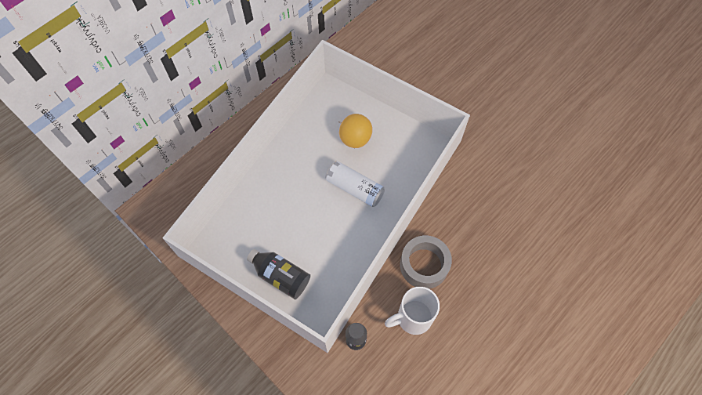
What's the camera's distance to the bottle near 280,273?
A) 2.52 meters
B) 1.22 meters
B
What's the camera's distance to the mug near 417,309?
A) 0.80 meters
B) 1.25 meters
B
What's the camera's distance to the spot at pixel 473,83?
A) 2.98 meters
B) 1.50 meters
B
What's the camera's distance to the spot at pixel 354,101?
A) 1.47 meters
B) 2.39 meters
A
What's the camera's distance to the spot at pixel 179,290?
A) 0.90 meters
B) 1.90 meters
B
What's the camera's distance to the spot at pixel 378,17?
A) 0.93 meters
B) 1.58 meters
B
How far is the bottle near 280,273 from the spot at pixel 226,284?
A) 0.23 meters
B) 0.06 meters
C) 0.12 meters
C
